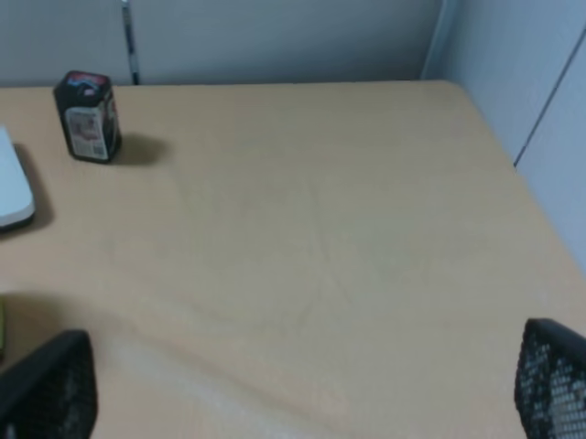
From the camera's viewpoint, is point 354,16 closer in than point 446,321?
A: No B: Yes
A: No
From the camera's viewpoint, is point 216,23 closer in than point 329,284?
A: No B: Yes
A: No
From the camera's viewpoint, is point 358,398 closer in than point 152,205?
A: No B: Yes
B: Yes
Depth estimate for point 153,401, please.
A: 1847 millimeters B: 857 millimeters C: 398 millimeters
C: 398 millimeters
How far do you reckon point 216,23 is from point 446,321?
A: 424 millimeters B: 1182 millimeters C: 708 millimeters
A: 424 millimeters
